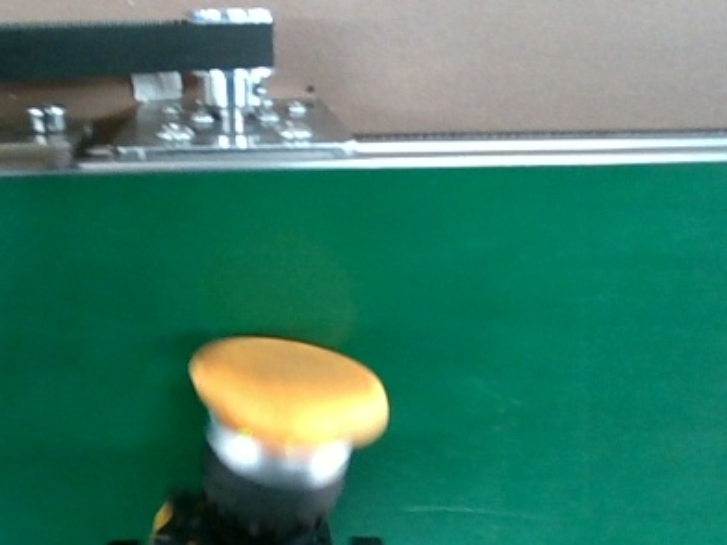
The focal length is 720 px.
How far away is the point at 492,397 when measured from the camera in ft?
0.561

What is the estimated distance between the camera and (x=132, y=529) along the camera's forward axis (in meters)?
0.167

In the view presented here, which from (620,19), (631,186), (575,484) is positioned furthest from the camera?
(620,19)

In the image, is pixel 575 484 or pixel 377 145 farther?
pixel 575 484

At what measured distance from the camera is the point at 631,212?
16.0 centimetres

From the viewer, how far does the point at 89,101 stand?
0.587 feet

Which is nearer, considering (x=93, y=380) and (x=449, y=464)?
(x=93, y=380)

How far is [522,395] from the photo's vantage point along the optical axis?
172 mm

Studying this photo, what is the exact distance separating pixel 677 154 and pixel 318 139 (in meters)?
0.075

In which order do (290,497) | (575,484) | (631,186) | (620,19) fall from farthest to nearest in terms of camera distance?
(620,19), (575,484), (631,186), (290,497)

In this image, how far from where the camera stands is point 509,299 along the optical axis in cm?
16.2

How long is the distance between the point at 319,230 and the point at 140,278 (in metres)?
0.038

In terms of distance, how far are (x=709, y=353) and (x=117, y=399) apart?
5.47 inches

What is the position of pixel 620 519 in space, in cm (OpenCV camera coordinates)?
(6.7, 6.5, 19.2)

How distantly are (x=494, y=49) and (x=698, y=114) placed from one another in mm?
69

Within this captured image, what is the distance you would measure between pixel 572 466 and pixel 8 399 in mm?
135

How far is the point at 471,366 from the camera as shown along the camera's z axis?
0.167 meters

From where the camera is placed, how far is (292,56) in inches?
7.87

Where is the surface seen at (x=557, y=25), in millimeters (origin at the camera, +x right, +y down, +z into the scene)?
(54, -69, 211)

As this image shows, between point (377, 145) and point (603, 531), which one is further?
point (603, 531)

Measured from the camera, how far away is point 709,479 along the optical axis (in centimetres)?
19.3

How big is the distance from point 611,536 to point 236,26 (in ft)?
0.522

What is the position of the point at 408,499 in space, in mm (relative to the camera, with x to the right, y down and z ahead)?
(11, 56, 177)
